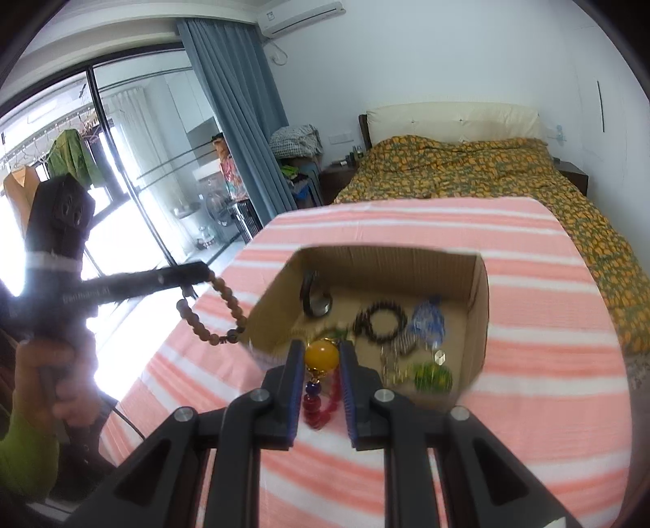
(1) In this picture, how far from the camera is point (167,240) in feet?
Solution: 9.0 feet.
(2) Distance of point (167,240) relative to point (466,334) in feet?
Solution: 10.9 feet.
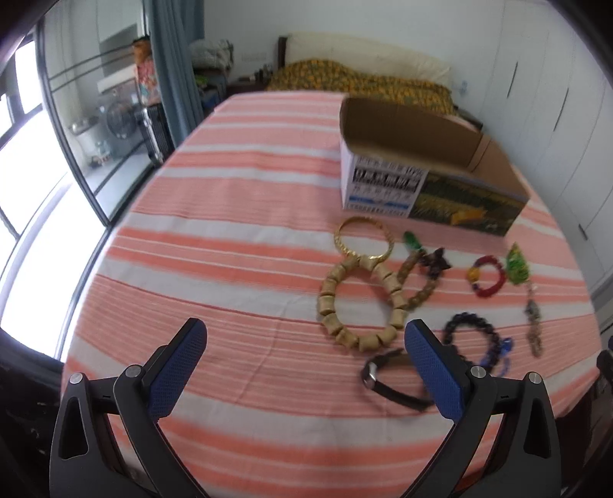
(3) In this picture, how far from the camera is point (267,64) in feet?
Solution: 6.1 feet.
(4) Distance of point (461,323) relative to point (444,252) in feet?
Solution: 0.3 feet.
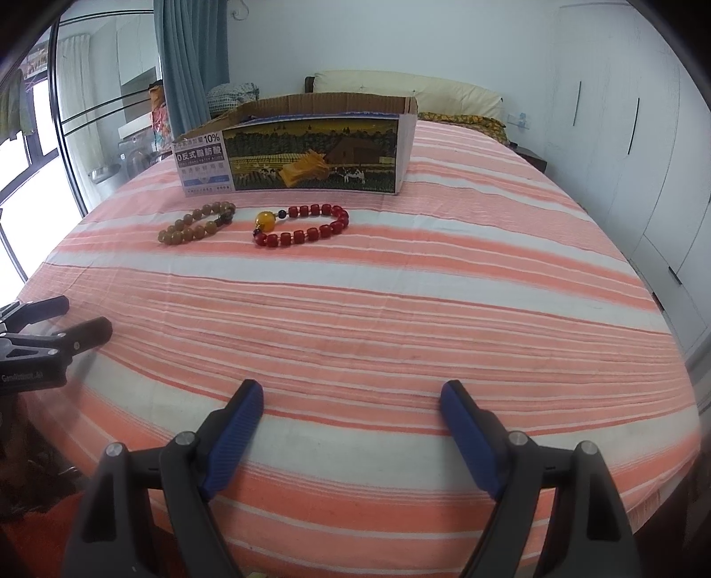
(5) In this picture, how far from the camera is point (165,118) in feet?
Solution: 4.0 feet.
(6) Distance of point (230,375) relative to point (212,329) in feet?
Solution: 0.1 feet.
